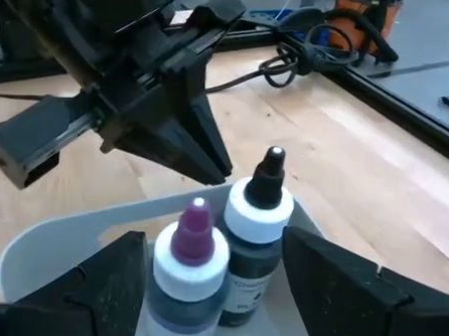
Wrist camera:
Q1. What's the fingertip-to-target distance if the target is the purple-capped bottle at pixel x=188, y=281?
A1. 0.7 inches

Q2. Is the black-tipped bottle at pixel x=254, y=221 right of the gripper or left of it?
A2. right

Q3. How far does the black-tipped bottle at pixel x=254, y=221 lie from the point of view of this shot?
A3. 5.2 inches

